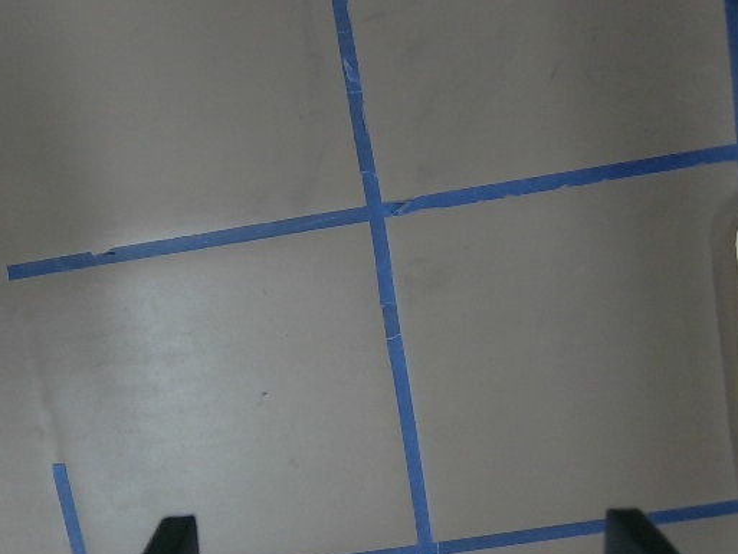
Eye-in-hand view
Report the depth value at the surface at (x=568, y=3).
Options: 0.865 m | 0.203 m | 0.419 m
0.419 m
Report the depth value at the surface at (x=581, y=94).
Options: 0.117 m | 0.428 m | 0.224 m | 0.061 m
0.428 m
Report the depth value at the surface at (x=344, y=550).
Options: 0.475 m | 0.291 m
0.475 m
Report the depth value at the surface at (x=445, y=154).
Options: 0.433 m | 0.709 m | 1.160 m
0.433 m
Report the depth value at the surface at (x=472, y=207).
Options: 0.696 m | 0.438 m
0.438 m
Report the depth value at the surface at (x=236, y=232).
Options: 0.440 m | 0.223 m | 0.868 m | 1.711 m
0.440 m
